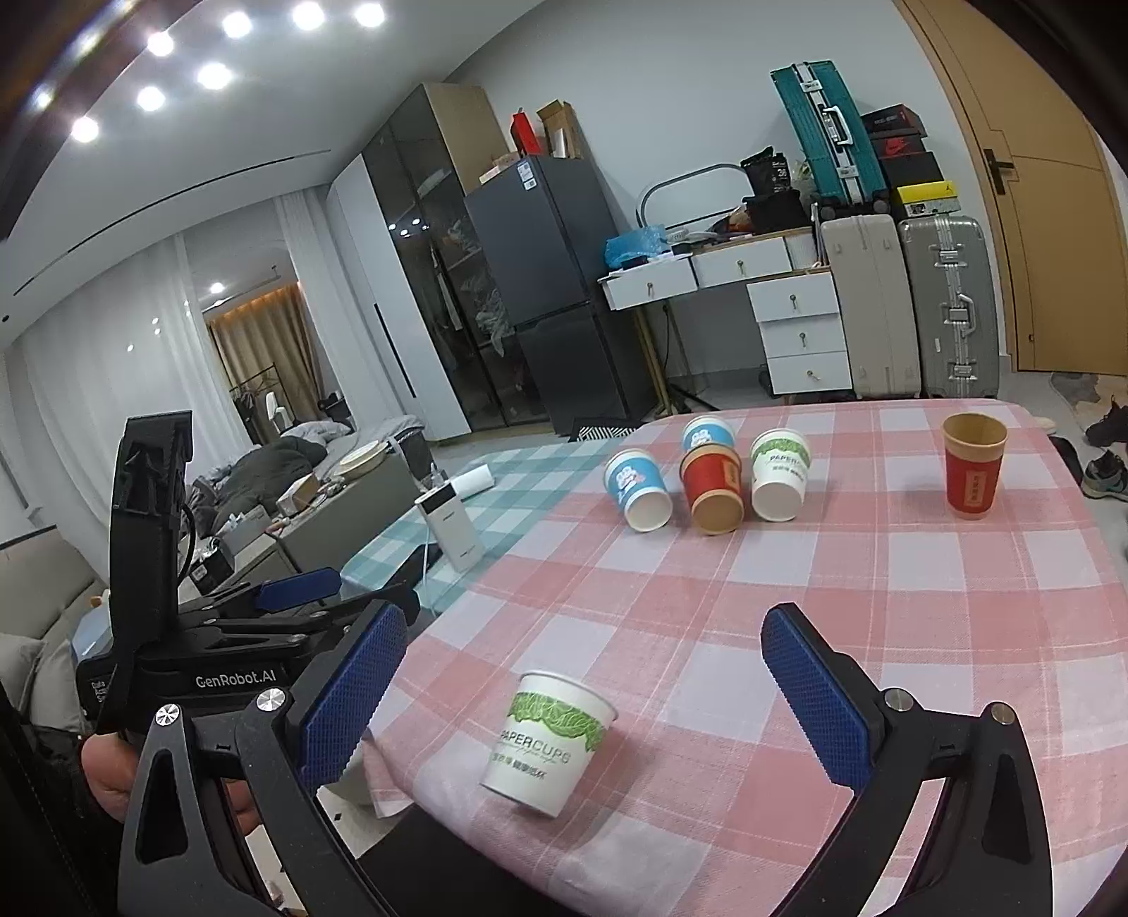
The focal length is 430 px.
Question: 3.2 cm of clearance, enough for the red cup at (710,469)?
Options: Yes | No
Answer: No

